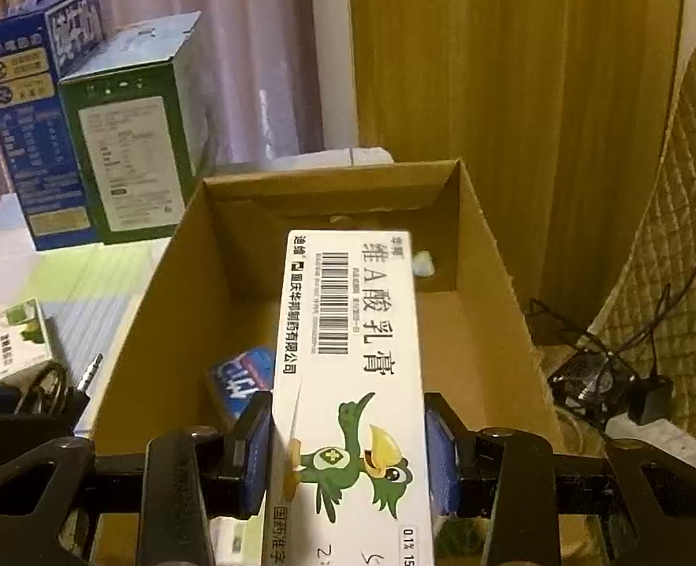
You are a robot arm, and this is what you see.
Q1. I want to know how far the spot at pixel column 180, row 391 is from the long white ointment carton at column 349, row 375.
A1. 27.1 cm

Q2. Let me check the distance from the spot at pixel column 677, row 63 to the spot at pixel column 91, row 283.
A2. 87.0 cm

Q3. Which is nearer to the camera, would you say: the spot at pixel column 176, row 334 or the long white ointment carton at column 349, row 375?
A3. the long white ointment carton at column 349, row 375

Q4. Of the spot at pixel column 31, row 331 and the spot at pixel column 180, row 391, which is a longer way from the camera?
A4. the spot at pixel column 31, row 331

Q5. I'd like to know the distance between the spot at pixel column 176, row 334 and the spot at pixel column 31, row 331.
A5. 19.1 cm

